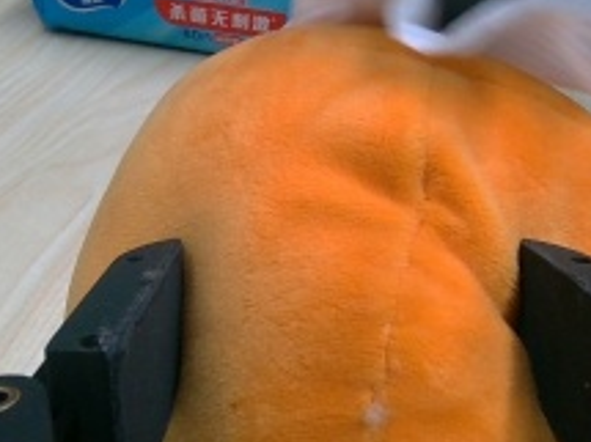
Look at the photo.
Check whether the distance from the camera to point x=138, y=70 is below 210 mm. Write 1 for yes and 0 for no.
0

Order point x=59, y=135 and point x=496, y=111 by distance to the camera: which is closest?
point x=496, y=111

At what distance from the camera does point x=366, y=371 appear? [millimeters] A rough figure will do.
around 78 mm

